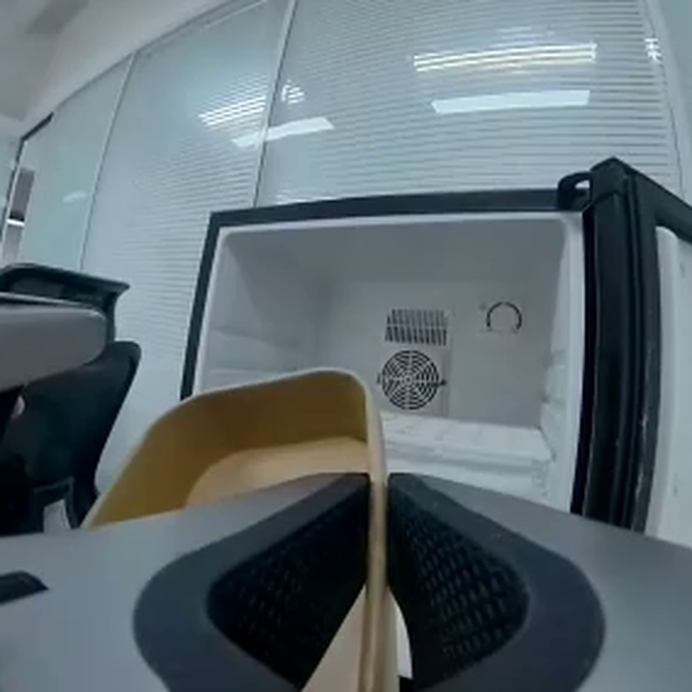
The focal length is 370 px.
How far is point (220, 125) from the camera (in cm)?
113.5
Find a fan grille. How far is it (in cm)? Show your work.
Position in the image: (410, 378)
Opposite edges: (394, 353), (426, 405)
Size in the image = √((426 − 394)² + (405 − 353)²) = 61 px
Real size ≈ 8.4 cm
Distance from the camera = focal length × real size ÷ size in the image = 370 × 8.4 ÷ 61 = 51.0 cm
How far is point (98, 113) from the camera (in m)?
1.613
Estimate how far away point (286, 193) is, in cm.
99.3
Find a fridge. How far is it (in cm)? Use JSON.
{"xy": [573, 344], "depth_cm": 26.2}
